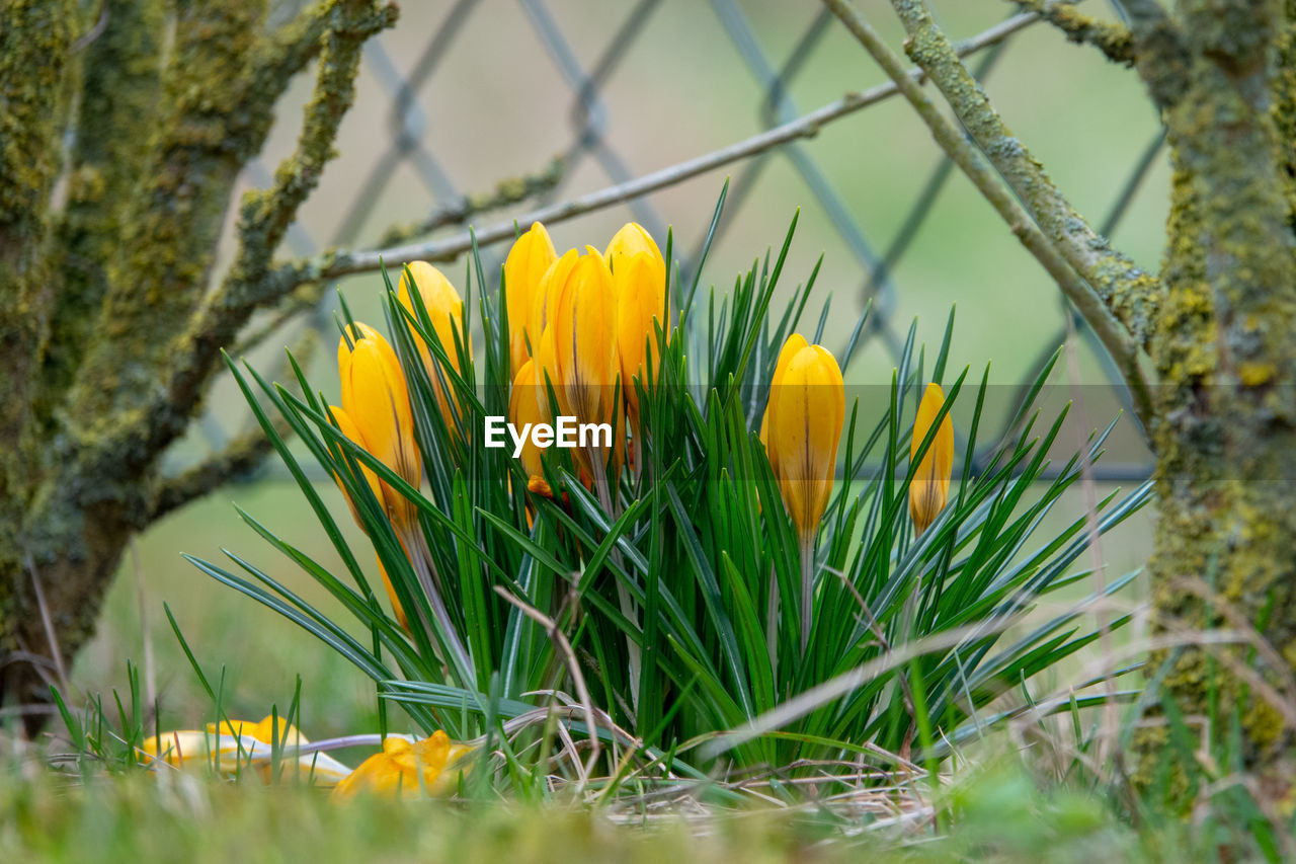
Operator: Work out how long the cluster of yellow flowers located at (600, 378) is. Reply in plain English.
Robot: The overall length of the cluster of yellow flowers located at (600, 378) works out to 117 millimeters.
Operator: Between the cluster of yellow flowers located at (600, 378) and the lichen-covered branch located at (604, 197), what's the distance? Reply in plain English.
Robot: Straight-line distance, the cluster of yellow flowers located at (600, 378) to the lichen-covered branch located at (604, 197): 103 millimeters.
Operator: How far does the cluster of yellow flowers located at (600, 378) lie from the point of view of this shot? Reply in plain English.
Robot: Looking through the camera, the cluster of yellow flowers located at (600, 378) is about 296 millimeters away.
